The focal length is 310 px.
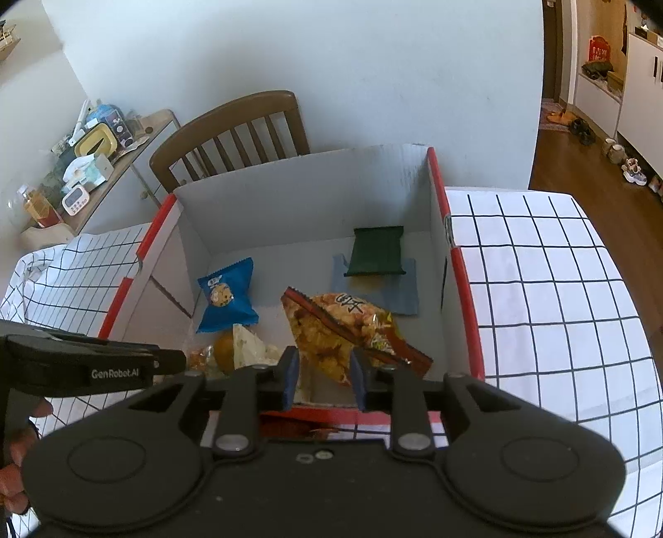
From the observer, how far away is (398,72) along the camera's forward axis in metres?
0.773

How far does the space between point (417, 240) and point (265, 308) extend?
17.8cm

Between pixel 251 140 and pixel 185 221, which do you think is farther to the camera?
pixel 251 140

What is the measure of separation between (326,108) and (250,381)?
1022 mm

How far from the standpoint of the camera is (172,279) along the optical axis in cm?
30.6

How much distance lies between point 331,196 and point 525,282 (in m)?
0.217

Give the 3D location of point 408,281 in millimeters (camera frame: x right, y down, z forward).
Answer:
(79, 0, 290)

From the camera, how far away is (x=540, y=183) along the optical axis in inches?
54.47

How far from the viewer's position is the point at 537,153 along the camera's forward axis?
1533 mm

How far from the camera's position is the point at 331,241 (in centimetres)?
35.1

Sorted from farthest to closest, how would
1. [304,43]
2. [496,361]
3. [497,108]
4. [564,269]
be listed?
1. [497,108]
2. [304,43]
3. [564,269]
4. [496,361]

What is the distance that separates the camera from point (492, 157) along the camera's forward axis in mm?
967

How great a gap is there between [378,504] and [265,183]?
0.996ft

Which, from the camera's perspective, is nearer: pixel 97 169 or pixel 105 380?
pixel 105 380

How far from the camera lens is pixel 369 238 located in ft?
1.060

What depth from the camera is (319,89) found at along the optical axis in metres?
0.851

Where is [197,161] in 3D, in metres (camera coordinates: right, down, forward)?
(-0.386, -0.365, 0.825)

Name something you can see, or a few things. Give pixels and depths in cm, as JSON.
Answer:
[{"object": "blue cookie packet", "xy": [226, 296], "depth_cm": 29.1}, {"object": "checked tablecloth", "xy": [538, 289], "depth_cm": 25.3}, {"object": "red-orange chips bag", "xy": [344, 327], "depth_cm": 19.9}, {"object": "wooden chair", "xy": [232, 132], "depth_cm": 81.3}, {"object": "green packet", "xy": [377, 250], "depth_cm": 30.3}]
